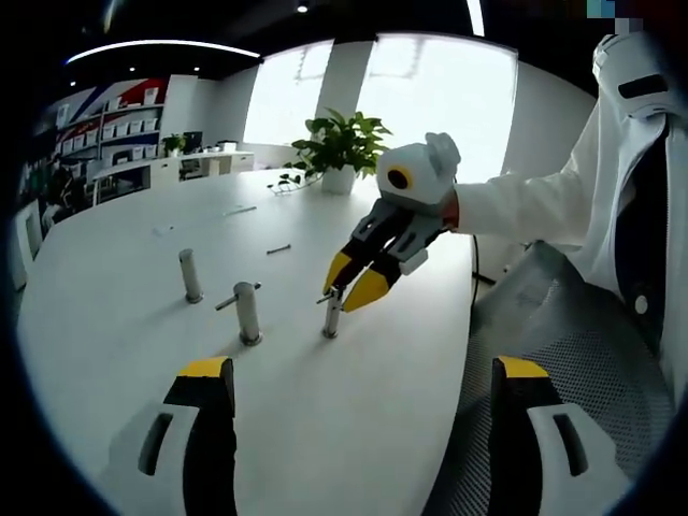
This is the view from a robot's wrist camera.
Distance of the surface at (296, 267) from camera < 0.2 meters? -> No
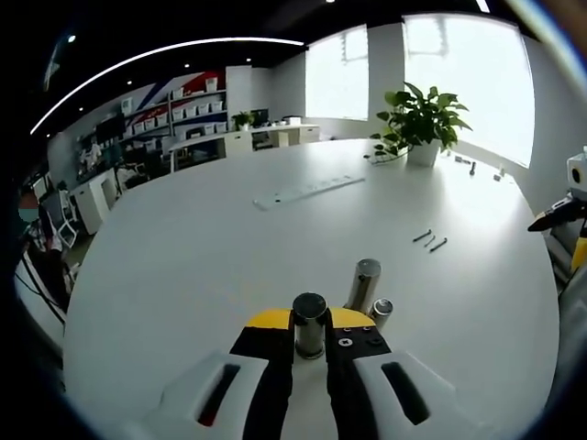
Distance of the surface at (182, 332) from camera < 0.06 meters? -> No
